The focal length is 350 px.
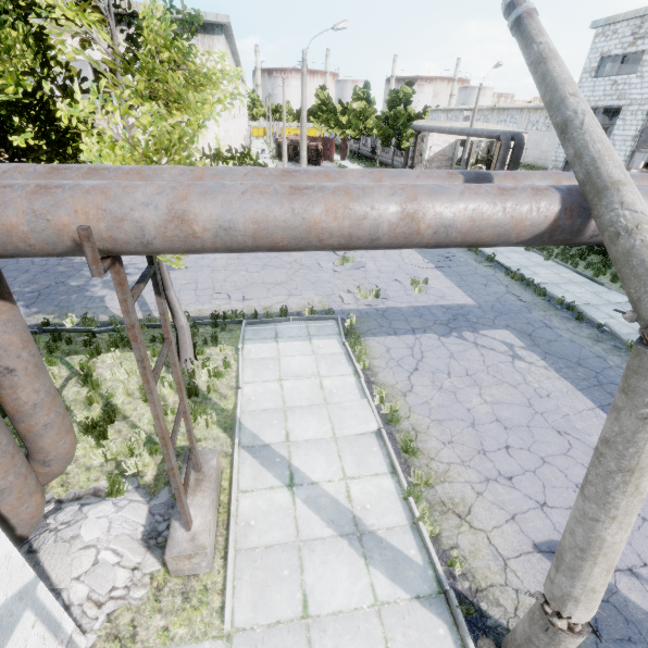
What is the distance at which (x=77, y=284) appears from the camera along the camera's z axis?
1324 centimetres

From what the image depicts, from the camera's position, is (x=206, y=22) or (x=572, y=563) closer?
(x=572, y=563)

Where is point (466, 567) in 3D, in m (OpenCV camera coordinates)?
(2.19, 3.73, 5.40)

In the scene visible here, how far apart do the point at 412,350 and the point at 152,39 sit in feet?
29.5

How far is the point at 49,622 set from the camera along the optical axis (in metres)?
3.72

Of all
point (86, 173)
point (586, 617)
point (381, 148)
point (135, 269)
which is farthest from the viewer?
point (381, 148)

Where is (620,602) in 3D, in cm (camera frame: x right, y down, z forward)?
(427, 402, 510)

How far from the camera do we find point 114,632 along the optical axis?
452 cm

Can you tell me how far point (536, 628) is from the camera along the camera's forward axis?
12.7ft

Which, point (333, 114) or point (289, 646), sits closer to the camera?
point (289, 646)

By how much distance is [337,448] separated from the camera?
7195 millimetres

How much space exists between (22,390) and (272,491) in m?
4.12

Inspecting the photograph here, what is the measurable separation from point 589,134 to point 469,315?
9.70 metres

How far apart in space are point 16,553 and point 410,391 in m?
7.51

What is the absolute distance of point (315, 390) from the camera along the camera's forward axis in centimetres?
866

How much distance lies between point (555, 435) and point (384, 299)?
22.6 ft

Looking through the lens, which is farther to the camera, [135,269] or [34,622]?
[135,269]

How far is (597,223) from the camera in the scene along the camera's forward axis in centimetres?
305

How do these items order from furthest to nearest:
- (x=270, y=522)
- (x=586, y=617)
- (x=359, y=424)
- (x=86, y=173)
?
(x=359, y=424) > (x=270, y=522) > (x=586, y=617) > (x=86, y=173)

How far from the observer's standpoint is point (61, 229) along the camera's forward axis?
2536 mm

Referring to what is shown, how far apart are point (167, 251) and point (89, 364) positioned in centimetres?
780

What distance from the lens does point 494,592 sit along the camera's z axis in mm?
5134

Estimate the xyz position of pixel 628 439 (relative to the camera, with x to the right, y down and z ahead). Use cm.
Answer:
(245, 93, 284)
